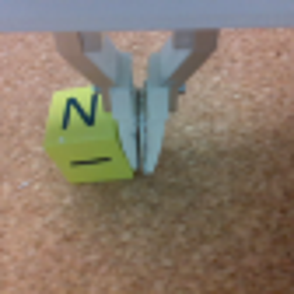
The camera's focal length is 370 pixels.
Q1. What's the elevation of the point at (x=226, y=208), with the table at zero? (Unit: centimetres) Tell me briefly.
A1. The point at (x=226, y=208) is 0.0 centimetres above the table.

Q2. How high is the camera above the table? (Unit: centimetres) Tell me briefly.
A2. The camera is 15.4 centimetres above the table.

